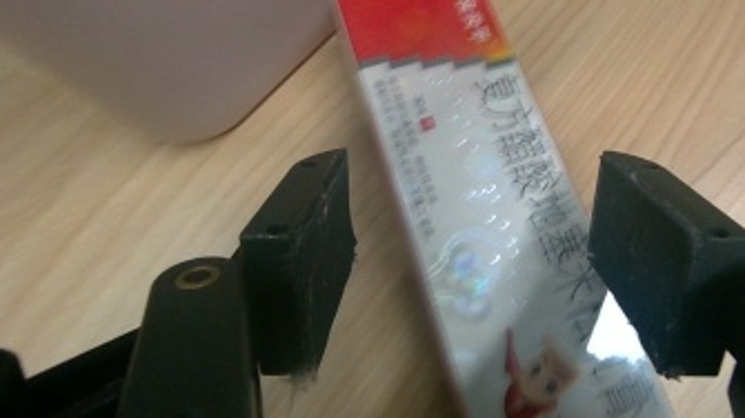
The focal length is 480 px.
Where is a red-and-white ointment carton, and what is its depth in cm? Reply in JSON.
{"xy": [554, 379], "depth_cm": 9.9}
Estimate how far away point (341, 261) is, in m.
0.090
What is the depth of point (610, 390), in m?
0.099
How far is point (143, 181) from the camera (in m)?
0.141
